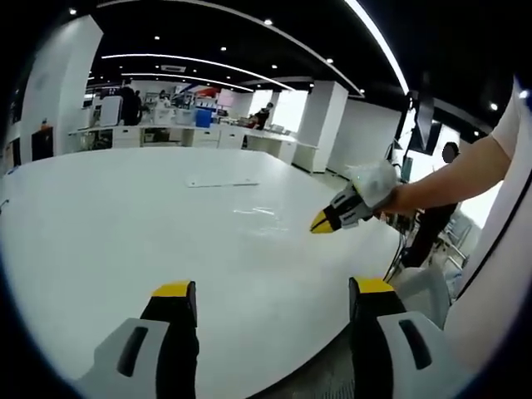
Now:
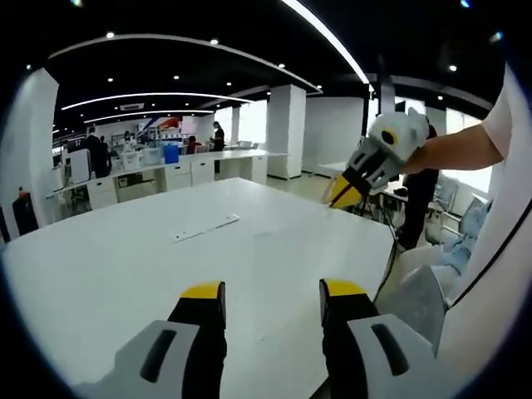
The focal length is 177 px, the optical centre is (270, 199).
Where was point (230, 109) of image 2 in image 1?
[270, 92]
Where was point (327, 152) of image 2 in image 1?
[356, 155]
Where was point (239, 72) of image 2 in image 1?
[287, 58]
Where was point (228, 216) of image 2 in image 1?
[248, 178]
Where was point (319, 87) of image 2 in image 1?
[362, 91]
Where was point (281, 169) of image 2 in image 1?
[307, 160]
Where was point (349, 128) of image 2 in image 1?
[383, 138]
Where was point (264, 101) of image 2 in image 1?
[305, 92]
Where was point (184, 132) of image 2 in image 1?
[220, 103]
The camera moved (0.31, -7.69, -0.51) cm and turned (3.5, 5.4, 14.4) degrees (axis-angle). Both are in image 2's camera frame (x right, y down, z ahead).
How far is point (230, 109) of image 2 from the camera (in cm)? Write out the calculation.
Match in image 1: (270, 92)
Lens distortion: too large to triangulate
Estimated depth ≈ 569.9 cm
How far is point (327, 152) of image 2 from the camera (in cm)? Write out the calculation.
Match in image 1: (356, 155)
Lens distortion: too large to triangulate
Estimated depth ≈ 477.4 cm
